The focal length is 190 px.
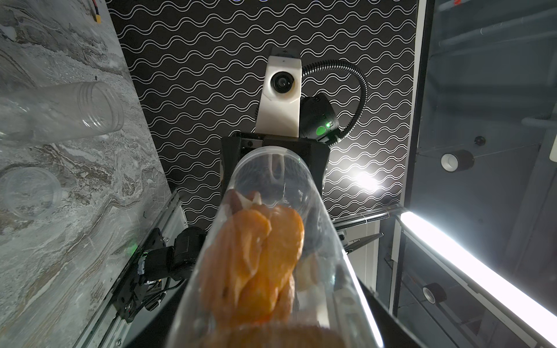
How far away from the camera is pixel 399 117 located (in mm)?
739

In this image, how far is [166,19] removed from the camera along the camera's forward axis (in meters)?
0.56

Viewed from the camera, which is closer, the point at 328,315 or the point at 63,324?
the point at 328,315

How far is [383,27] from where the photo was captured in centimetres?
64.1

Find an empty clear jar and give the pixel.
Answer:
[60, 111]

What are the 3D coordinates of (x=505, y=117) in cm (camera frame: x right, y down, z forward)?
(202.7, -38.4, 170.4)

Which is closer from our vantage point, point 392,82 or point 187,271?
point 187,271

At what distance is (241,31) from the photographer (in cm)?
59.2

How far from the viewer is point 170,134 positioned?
25.49 inches

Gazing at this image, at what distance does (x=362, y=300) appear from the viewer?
0.07 metres

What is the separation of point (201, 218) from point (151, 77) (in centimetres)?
48.1

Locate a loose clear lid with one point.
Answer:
(30, 189)

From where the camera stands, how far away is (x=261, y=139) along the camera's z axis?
204mm

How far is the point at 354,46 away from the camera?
646 mm

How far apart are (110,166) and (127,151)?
0.253 feet

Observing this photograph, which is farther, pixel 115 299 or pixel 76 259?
pixel 115 299

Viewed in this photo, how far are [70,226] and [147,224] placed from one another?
0.22m

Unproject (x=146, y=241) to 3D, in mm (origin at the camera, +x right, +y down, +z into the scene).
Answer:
(-316, 176, 480)

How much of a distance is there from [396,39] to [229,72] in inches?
22.49
